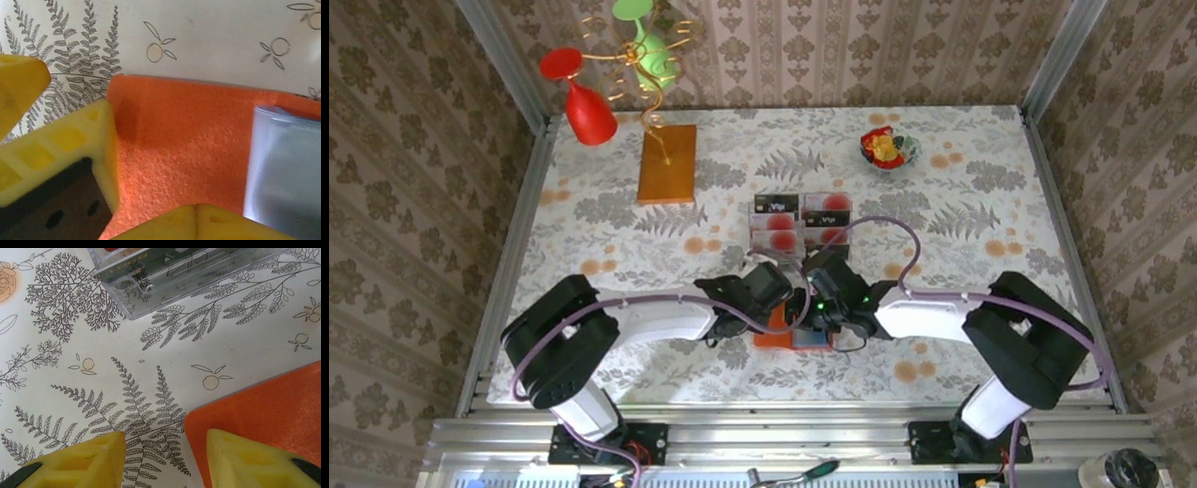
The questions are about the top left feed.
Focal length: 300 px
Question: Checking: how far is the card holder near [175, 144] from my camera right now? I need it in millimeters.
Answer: Roughly 116 millimetres

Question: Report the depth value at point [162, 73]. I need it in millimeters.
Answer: Roughly 121 millimetres

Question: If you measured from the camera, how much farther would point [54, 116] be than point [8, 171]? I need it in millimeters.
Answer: Roughly 95 millimetres

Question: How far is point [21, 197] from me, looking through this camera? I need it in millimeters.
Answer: Roughly 79 millimetres

